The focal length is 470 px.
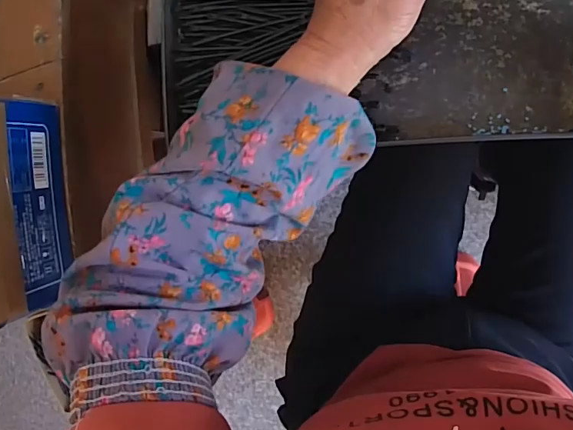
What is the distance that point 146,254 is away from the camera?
24.9 cm

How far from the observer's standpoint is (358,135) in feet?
0.833

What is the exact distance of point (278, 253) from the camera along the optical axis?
1.022 meters

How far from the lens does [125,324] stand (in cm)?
22.7

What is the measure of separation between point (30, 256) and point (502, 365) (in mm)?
408

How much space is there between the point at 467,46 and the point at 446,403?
0.223 m

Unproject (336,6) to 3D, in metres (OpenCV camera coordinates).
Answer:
(0.023, -0.099, 0.209)

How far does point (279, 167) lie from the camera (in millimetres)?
238

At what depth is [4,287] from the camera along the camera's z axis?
0.327 meters

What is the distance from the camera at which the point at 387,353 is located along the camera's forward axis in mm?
396

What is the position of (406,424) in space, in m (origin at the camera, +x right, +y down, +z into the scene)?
(0.064, 0.114, 0.233)

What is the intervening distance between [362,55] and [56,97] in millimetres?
329

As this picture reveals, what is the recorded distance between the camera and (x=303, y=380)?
0.452 metres

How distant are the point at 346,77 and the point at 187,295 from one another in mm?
146

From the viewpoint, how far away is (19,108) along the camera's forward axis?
1.199 ft

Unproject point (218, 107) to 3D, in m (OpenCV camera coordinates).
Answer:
(-0.034, -0.054, 0.234)

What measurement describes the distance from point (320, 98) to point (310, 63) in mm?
18
